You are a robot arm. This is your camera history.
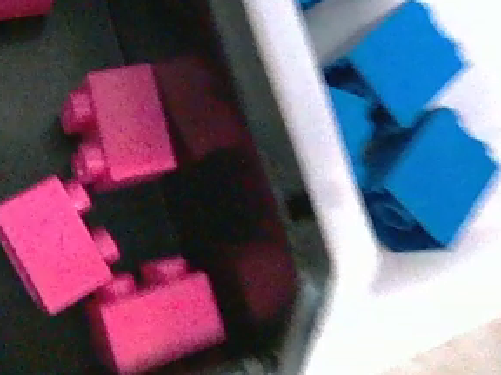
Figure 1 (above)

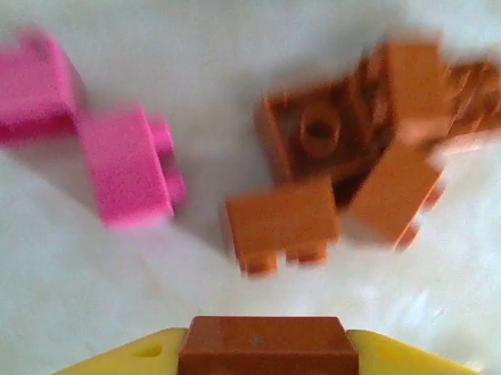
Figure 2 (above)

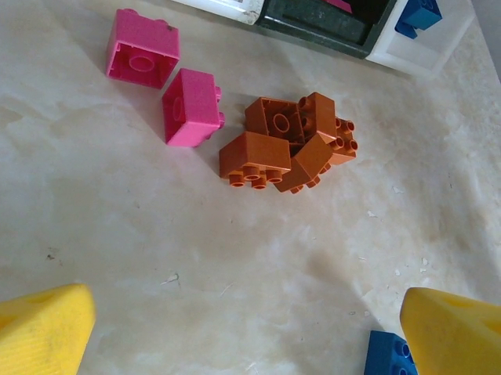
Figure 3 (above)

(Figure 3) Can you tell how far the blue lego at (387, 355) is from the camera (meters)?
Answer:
0.209 m
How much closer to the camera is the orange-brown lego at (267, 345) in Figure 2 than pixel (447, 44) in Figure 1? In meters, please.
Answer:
0.165 m
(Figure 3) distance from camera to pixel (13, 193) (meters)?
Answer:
0.131 m
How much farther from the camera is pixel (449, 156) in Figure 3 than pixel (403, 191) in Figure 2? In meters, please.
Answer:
0.242 m
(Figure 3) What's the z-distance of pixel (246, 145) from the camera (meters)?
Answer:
0.170 m
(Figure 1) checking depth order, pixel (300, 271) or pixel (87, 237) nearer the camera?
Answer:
pixel (300, 271)
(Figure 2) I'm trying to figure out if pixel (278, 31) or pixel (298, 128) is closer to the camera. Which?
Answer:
pixel (298, 128)
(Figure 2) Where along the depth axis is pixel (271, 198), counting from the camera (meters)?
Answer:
0.130 m
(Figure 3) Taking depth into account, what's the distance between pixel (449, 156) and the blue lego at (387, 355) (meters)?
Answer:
0.273 m
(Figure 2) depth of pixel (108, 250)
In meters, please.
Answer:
0.152 m
